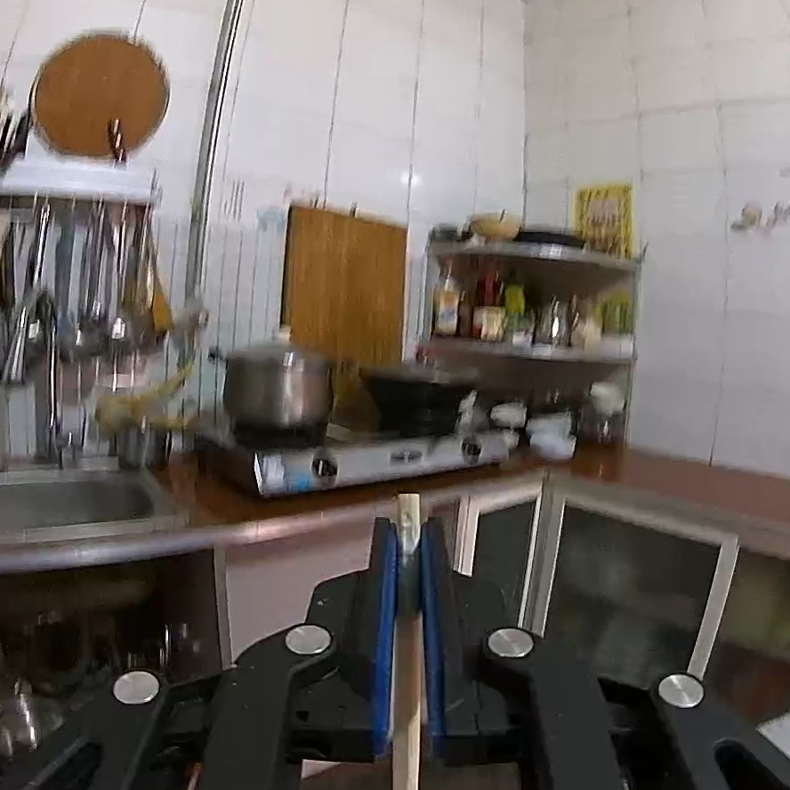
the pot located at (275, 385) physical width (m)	0.245
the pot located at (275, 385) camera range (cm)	111.8
